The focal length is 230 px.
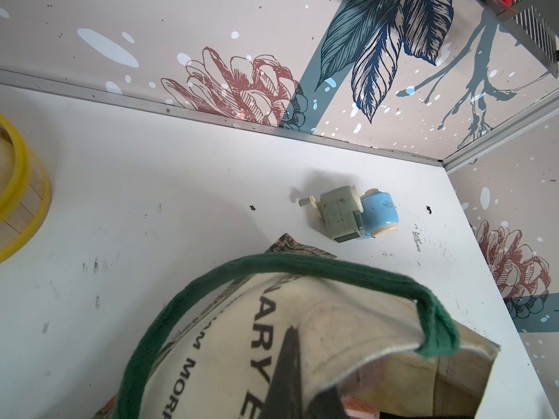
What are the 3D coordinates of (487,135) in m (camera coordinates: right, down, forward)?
(0.643, -0.214, 0.667)

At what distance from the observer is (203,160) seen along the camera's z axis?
1.255 feet

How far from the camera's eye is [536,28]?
0.247m

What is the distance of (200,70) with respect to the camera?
1.239ft

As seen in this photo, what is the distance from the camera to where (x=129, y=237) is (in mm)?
302

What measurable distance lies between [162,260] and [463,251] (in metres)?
0.709

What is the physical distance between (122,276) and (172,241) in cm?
6.1

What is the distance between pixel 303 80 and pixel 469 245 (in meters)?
0.622

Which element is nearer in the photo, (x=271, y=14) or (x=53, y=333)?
(x=53, y=333)

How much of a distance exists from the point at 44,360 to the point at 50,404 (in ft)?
0.116

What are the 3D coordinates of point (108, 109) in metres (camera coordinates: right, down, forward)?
(-0.238, -0.132, 0.351)

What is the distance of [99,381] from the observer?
245mm

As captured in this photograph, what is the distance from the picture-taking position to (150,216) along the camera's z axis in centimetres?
32.0

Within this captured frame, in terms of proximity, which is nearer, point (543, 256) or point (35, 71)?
point (35, 71)

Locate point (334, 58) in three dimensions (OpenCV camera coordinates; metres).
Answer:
(0.096, -0.244, 0.395)

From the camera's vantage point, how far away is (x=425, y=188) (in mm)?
636

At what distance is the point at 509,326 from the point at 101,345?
2.794 feet

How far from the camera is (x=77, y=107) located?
1.098 ft

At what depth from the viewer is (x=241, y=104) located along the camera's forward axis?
1.467ft

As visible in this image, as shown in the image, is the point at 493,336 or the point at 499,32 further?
the point at 493,336

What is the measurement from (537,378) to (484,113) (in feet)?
2.118

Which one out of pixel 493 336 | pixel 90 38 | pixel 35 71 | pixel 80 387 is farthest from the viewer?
pixel 493 336

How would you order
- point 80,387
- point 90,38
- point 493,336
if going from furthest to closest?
point 493,336, point 90,38, point 80,387
